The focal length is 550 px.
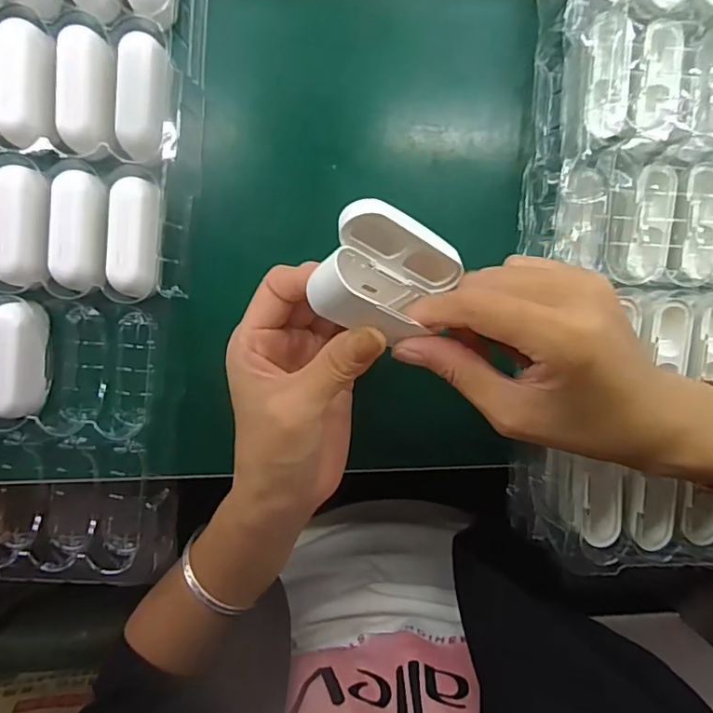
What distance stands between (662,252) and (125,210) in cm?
30.0

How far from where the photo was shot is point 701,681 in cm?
95.8

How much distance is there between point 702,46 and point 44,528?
463 mm

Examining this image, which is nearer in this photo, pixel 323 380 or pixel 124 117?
pixel 323 380

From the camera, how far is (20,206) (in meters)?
0.291

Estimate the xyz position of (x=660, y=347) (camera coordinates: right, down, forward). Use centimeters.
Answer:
(16.3, -0.5, 29.5)

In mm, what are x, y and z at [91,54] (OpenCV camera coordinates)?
(-139, -159, 289)

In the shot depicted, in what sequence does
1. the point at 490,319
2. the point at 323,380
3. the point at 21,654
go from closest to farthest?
the point at 490,319, the point at 323,380, the point at 21,654

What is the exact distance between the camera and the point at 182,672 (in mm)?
332

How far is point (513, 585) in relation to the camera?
0.975ft

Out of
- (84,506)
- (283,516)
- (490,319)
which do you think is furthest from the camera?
(84,506)

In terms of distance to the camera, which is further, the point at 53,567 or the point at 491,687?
the point at 53,567

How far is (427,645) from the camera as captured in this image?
309 millimetres

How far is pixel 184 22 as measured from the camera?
0.307 meters

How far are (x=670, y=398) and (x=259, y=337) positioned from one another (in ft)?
0.604

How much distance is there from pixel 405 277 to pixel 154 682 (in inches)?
11.26

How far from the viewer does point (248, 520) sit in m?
0.286

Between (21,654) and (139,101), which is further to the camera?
(21,654)

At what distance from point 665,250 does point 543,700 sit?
0.794 ft

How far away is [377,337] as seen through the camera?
0.233 meters

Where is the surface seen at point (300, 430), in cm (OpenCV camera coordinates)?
(-2.6, 3.4, 25.2)

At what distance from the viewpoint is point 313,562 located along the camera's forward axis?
1.354 ft

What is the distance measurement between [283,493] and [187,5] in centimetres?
27.4
